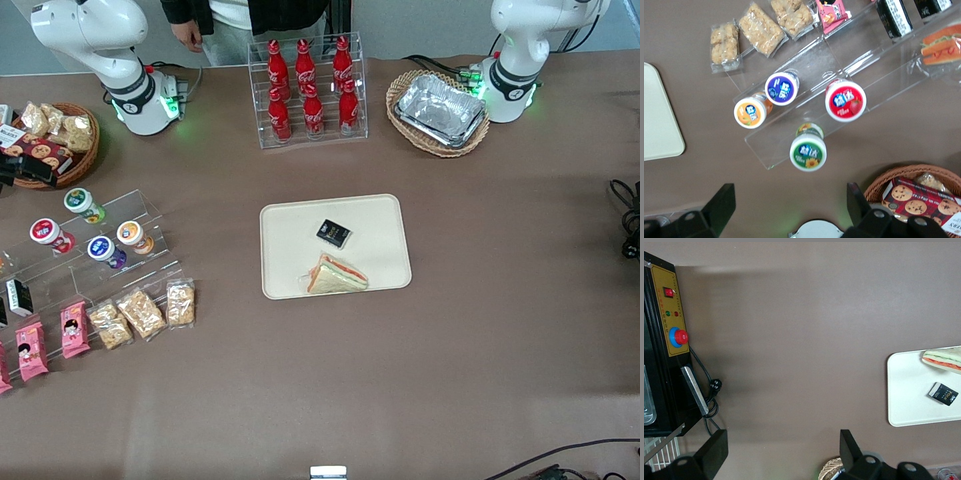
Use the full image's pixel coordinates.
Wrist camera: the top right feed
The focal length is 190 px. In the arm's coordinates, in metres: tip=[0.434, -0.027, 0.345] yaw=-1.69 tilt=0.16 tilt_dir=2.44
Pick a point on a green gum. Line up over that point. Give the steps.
Green gum: pixel (808, 150)
Going straight down, the gripper lands at: (813, 104)
Offset right in the picture ≈ 0.004 m
Offset up in the picture ≈ -0.026 m
Picture right, in the arm's axes = (cos(yaw), sin(yaw)) = (cos(-1.69), sin(-1.69)) = (-0.119, -0.993)
Picture up, in the arm's axes = (-sin(yaw), cos(yaw)) = (0.993, -0.119)
Move = offset right × picture right + offset up × picture up = 0.004 × (-0.119, -0.993) + (-0.026) × (0.993, -0.119) = (-0.026, -0.001) m
Goal = tip + move = (0.434, -0.027) + (-0.026, -0.001) = (0.408, -0.028) m
Length of the move = √((-0.026)² + (-0.001)²) = 0.026 m
Lined up already (within 0.02 m)? 0.026 ≥ 0.02, so no
